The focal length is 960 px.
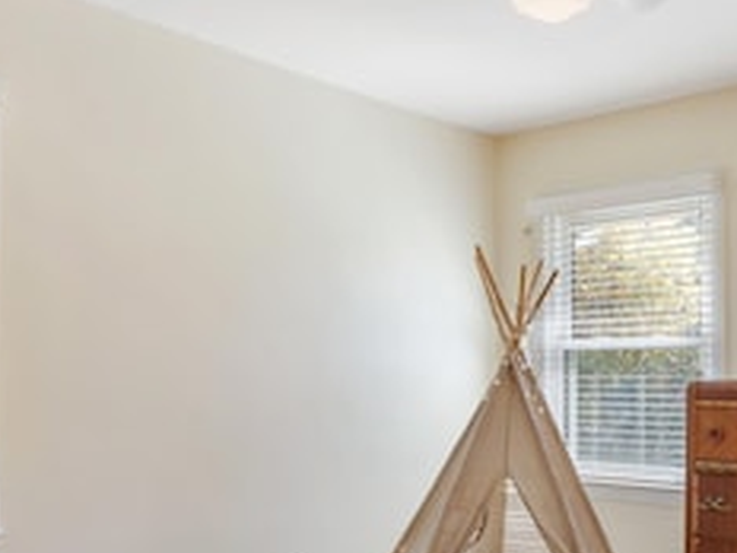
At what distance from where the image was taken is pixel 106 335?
352 cm

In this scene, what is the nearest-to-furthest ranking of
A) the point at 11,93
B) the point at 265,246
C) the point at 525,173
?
the point at 11,93
the point at 265,246
the point at 525,173

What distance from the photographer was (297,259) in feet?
13.5

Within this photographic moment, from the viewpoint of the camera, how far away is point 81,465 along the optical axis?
342 cm

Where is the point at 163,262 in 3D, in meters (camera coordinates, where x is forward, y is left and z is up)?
(3.70, 0.72, 0.04)

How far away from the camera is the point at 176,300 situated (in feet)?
12.2

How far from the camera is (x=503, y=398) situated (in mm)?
3416

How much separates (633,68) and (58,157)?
2.19m

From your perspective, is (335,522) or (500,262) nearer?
(335,522)

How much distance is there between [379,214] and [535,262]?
0.87 meters

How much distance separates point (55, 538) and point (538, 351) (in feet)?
7.93

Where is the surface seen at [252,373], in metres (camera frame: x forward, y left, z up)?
(3.93, 0.44, -0.40)

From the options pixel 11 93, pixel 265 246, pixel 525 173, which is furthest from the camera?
pixel 525 173

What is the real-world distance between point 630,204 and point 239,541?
229 centimetres

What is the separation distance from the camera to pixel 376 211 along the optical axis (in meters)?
4.45

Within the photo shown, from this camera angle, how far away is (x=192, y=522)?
3683mm

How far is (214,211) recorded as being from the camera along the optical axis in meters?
3.86

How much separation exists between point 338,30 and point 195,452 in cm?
165

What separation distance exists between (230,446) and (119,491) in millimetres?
480

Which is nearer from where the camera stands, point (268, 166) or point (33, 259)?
point (33, 259)

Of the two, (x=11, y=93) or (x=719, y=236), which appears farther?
(x=719, y=236)

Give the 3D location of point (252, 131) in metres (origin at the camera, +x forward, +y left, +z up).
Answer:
(4.02, 0.43, 0.56)

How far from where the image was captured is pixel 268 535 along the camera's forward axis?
3911 millimetres
